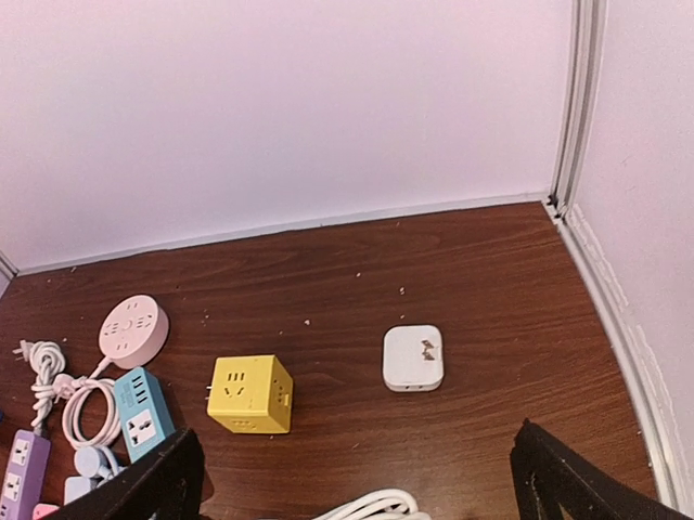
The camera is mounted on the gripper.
Out of the yellow cube plug and the white adapter at 413,347, which one is the farther away?
The white adapter.

Please check if the white adapter at 413,347's width goes beyond 0.02 m.
Yes.

